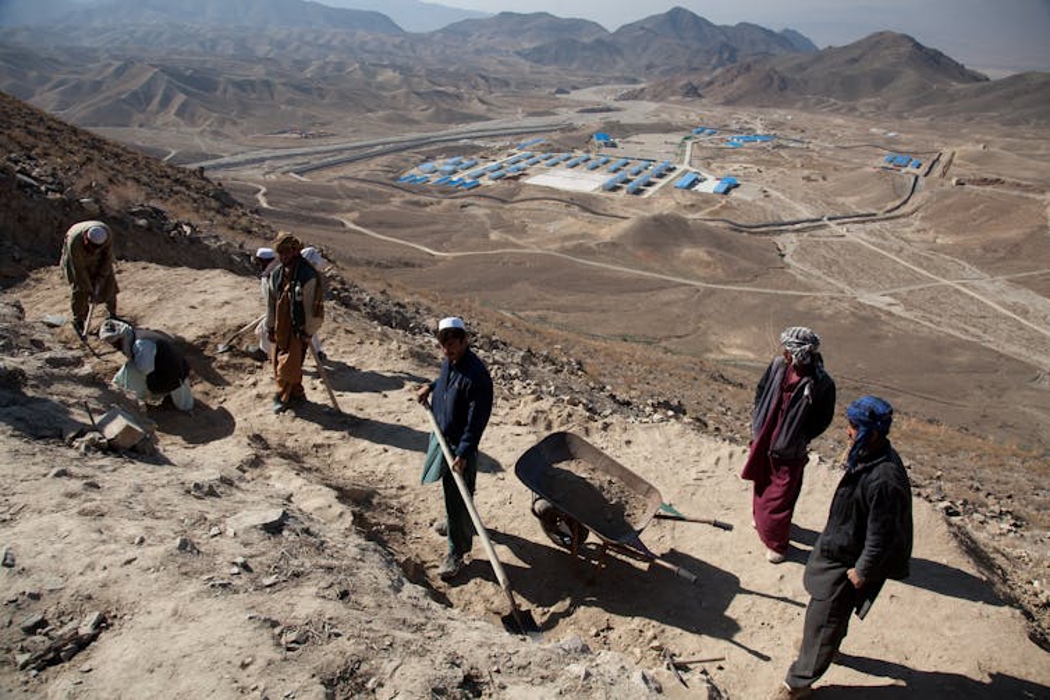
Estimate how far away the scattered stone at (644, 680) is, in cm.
287.1
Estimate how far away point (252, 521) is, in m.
3.45
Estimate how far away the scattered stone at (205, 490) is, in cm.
378.3
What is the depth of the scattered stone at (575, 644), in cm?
313.5
